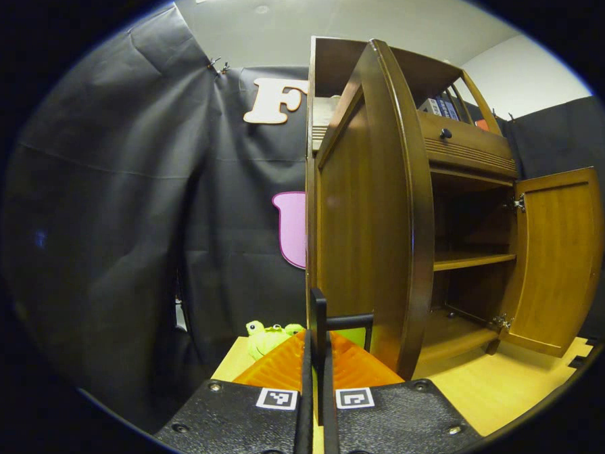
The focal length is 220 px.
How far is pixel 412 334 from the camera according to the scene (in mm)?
98

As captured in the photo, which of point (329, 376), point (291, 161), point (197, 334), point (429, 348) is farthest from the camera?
point (291, 161)

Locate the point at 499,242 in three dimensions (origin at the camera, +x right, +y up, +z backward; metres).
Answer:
(0.571, -0.046, -0.430)

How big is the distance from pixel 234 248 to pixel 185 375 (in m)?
0.562

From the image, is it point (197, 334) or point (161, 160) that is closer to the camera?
point (161, 160)

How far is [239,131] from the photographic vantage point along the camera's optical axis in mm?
752

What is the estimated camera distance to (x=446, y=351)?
15.22 inches

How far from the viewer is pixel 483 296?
481 millimetres

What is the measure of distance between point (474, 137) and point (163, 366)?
1.116m

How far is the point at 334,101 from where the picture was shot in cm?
36.6

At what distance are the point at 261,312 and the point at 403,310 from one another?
0.722 m

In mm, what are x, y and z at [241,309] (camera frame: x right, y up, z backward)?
(-227, -339, -717)

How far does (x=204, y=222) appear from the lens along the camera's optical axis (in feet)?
2.190

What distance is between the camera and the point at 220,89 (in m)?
0.749

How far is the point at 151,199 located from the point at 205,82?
26.17 inches

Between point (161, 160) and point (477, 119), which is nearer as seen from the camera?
point (161, 160)

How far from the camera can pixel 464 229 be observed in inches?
24.62

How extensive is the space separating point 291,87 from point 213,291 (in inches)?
38.71

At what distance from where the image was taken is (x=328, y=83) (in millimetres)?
690

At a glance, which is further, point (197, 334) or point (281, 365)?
point (197, 334)

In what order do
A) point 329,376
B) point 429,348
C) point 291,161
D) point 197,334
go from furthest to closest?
1. point 291,161
2. point 197,334
3. point 429,348
4. point 329,376

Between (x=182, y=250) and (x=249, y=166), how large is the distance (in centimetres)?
40.5

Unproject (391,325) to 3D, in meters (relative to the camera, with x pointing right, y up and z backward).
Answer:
(0.052, -0.067, -0.109)
